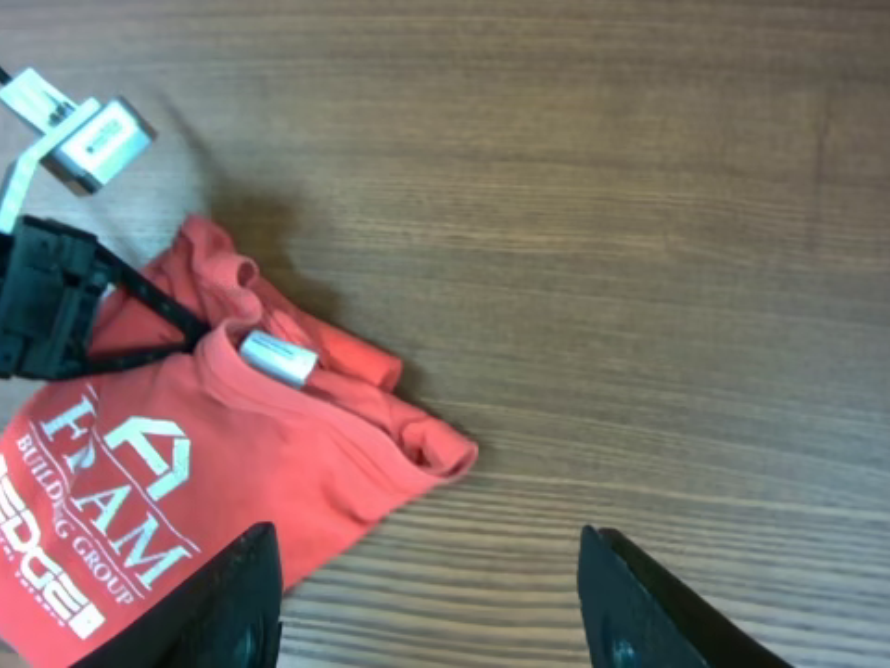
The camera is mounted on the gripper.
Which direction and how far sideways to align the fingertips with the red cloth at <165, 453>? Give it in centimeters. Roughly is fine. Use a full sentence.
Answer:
Centering the tool tip on the red cloth at <165, 453> calls for a sideways translation of 14 cm to the left.
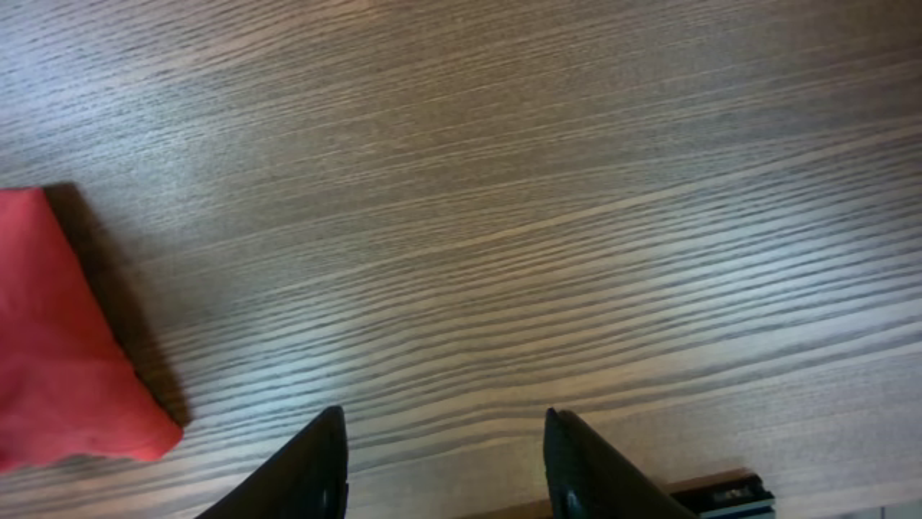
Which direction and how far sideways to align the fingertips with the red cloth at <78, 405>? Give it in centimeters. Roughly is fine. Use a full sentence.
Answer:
Centering the tool tip on the red cloth at <78, 405> calls for a sideways translation of 22 cm to the left.
